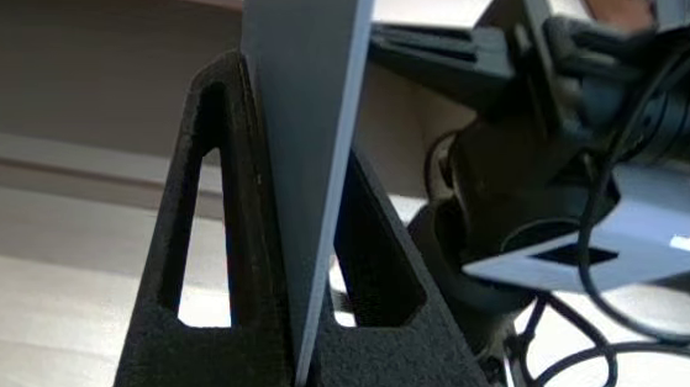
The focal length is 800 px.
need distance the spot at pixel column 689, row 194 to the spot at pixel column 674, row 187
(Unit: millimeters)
It comes to 8 mm.
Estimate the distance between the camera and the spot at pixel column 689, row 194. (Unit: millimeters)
I'd estimate 407 mm.
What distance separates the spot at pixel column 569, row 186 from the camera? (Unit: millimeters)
396 mm, roughly.
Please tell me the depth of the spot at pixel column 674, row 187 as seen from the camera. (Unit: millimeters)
The camera is 404 mm from the spot at pixel column 674, row 187.
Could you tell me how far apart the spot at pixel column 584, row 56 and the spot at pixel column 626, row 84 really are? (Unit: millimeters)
About 21 mm apart.
